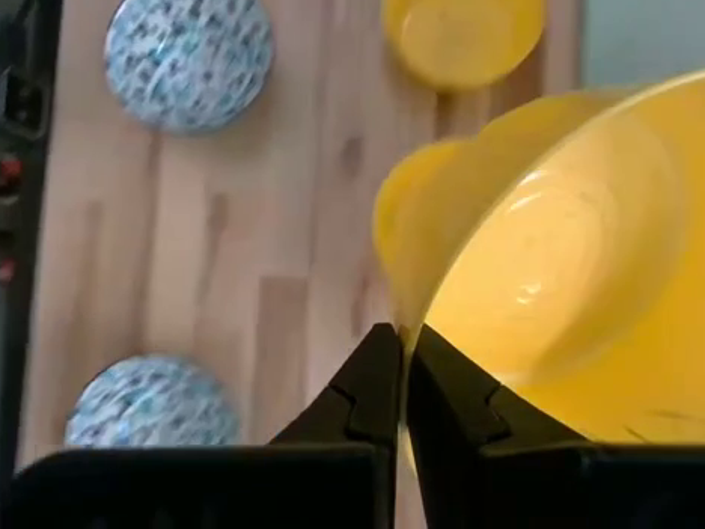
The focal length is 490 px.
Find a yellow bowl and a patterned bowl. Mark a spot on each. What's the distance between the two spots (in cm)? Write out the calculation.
Yellow bowl: at (604, 235), depth: about 14.6 cm
Patterned bowl: at (189, 48), depth: about 39.5 cm
Offset across the image: about 26.7 cm
Depth offset = 39.5 - 14.6 = 24.9 cm
Straight-line distance = sqrt(offset across the image^2 + depth offset^2) = sqrt(26.7^2 + 24.9^2) = 36.5 cm
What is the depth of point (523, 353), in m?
0.156
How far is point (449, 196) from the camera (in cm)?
11.3
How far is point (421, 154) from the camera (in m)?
0.353
